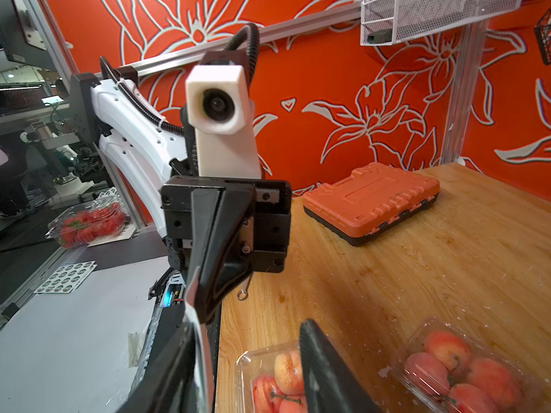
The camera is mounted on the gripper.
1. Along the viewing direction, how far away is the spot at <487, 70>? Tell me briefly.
It's 65.6 cm away.
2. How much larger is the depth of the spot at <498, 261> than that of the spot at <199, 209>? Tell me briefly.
Depth difference is 29.8 cm.
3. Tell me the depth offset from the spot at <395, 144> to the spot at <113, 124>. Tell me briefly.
Just about -44.9 cm.
